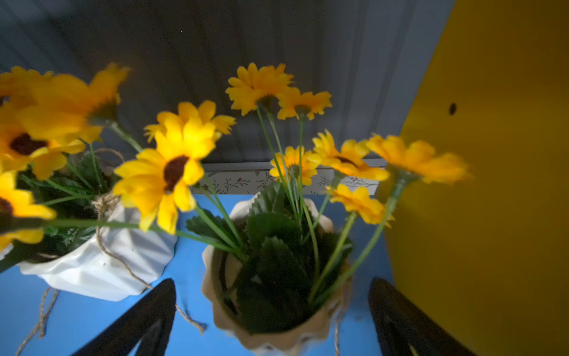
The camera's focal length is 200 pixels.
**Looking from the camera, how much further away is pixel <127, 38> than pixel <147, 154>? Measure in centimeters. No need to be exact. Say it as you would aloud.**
twenty-four centimetres

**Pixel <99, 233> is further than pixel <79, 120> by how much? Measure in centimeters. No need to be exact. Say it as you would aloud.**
seven centimetres

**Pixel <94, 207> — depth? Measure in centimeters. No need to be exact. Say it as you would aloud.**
sixteen centimetres

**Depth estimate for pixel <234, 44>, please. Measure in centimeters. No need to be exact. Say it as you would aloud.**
thirty-one centimetres

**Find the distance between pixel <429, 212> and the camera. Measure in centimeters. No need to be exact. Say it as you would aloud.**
twelve centimetres

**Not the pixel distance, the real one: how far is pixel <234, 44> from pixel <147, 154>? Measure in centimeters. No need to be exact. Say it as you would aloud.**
thirty centimetres

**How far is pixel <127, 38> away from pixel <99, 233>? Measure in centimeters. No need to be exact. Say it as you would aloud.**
thirty-one centimetres

